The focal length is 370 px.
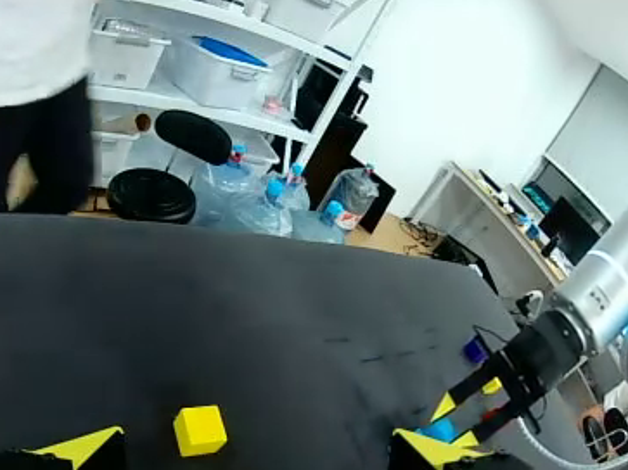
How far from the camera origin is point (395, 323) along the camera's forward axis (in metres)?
0.52

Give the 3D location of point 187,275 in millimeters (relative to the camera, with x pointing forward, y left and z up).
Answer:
(380, 138, -43)

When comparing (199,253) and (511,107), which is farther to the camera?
(511,107)

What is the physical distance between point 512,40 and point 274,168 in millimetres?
2292

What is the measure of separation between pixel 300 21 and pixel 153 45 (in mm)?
593

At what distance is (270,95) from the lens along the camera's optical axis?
6.205ft

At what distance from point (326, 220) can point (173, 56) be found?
1002 millimetres

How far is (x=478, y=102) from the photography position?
262.6 centimetres

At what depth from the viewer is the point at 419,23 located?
2.07m

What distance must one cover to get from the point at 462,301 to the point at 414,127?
7.049 ft

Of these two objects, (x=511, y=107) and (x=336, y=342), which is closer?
(x=336, y=342)

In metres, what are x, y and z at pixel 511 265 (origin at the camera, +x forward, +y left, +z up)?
(3.097, -1.881, -0.202)

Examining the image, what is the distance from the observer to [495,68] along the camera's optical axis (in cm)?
245.5

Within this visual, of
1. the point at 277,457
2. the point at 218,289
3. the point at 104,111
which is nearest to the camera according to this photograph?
the point at 277,457

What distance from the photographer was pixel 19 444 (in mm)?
157

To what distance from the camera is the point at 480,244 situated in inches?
133.73

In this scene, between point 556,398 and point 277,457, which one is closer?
point 277,457

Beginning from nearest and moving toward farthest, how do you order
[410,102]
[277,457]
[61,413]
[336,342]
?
[61,413], [277,457], [336,342], [410,102]

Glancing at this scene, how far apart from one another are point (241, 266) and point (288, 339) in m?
0.11

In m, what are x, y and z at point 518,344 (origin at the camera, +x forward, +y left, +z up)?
(0.330, -0.221, -0.103)

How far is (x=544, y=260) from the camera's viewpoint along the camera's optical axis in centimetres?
226.4

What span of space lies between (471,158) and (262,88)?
201.5cm

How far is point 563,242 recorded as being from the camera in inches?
97.22
